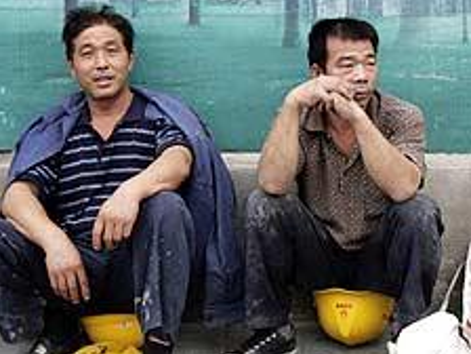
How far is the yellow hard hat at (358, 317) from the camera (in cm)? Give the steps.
Opposite edges: (315, 312), (392, 312)
Real span ≈ 28.8 cm
Span in the image = 392 − 315 = 77 px
Focal length ≈ 1060 px
Distance = focal length × real span / span in the image = 1060 × 28.8 / 77 = 396.5 cm
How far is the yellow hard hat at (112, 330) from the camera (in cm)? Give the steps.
Opposite edges: (84, 329), (141, 330)
Real span ≈ 20.4 cm
Span in the image = √((141 − 84)² + (330 − 329)²) = 57 px
Distance = focal length × real span / span in the image = 1060 × 20.4 / 57 = 379.4 cm
